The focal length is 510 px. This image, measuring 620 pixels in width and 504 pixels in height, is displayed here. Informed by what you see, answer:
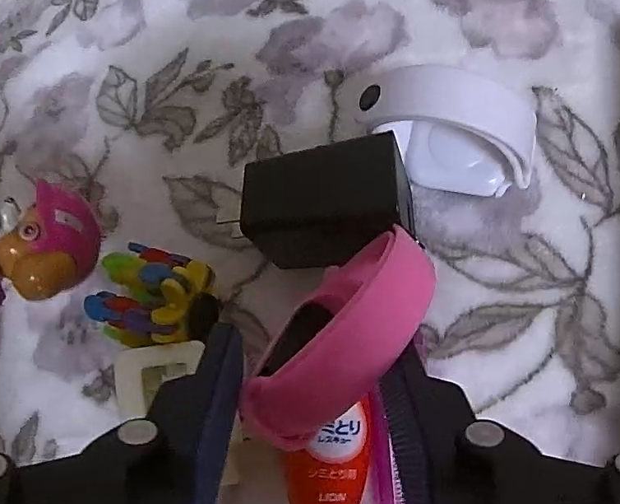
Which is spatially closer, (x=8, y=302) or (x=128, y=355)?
(x=128, y=355)

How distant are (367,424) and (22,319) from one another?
17.5cm

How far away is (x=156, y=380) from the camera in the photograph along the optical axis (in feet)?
0.52

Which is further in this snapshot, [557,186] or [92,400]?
[92,400]

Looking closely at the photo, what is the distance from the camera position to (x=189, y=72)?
0.764ft

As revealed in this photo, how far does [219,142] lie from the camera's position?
215 mm

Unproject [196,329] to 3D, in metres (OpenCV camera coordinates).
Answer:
(-0.039, 0.027, 0.171)

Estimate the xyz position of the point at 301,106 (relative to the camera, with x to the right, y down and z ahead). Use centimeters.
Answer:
(-0.4, -6.1, 20.9)

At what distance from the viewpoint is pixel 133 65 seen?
0.25m

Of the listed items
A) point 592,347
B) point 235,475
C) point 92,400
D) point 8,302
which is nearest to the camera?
point 592,347

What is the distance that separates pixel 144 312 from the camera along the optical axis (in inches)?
6.45

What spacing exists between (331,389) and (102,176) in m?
0.18

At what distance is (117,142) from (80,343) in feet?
0.32

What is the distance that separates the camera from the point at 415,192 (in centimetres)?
18.4

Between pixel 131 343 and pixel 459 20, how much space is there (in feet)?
0.62

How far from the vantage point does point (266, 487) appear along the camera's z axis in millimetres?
167

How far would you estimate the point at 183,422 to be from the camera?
0.09 m
